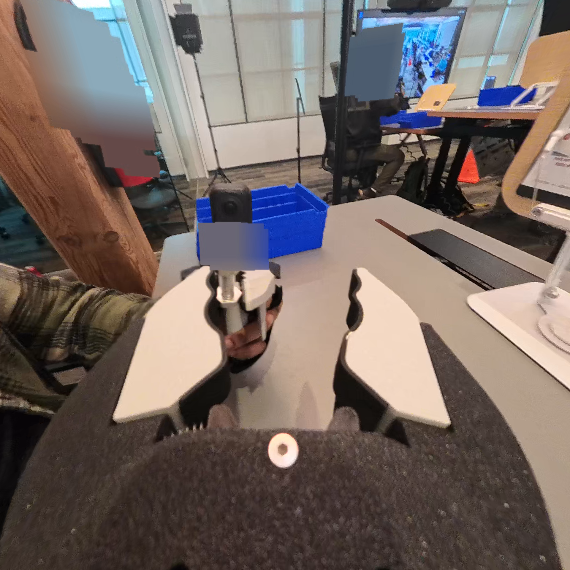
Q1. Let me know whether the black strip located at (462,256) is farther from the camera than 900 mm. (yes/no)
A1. no

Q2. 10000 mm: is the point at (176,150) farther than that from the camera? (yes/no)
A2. no

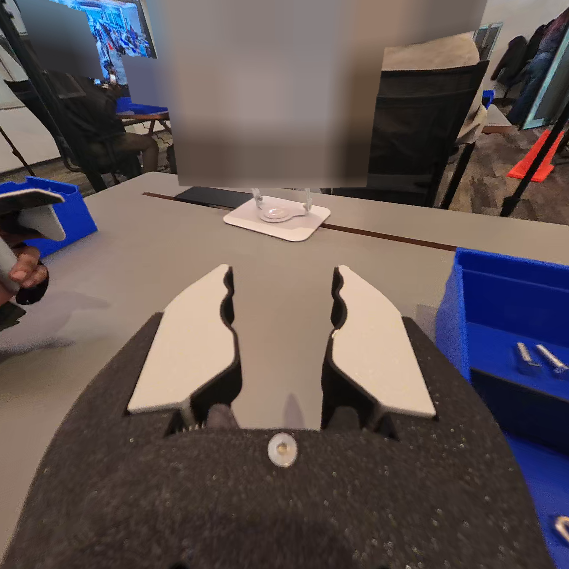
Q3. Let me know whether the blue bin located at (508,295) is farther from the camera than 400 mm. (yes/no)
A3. no

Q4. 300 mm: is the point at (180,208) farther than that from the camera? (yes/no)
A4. yes

